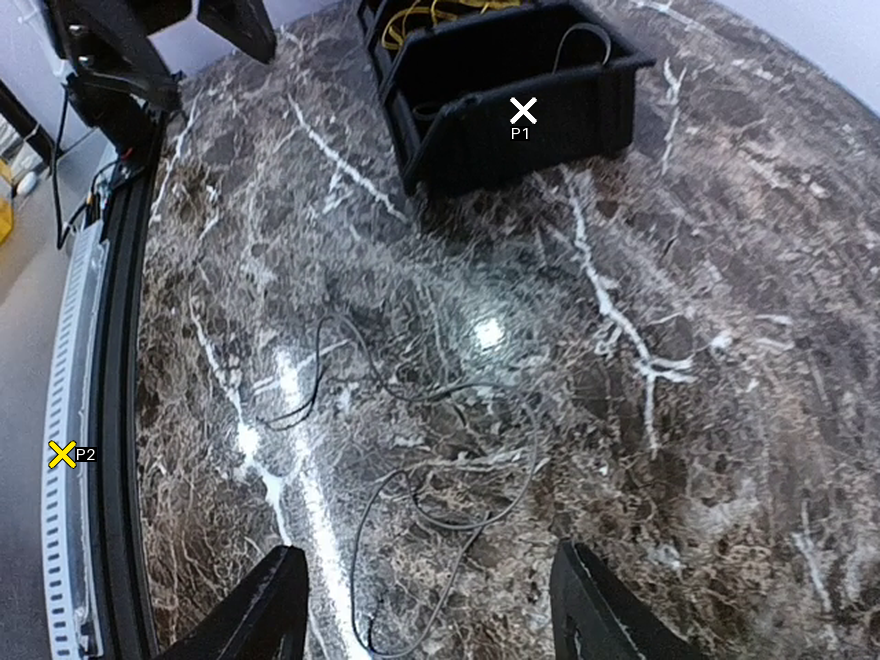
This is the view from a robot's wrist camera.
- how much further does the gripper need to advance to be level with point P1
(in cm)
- 23.1 centimetres
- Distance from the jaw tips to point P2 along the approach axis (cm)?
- 16.6 centimetres
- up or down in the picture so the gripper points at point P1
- up
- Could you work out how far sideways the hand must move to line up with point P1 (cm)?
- right 5.7 centimetres
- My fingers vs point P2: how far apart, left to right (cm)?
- left 30.5 centimetres
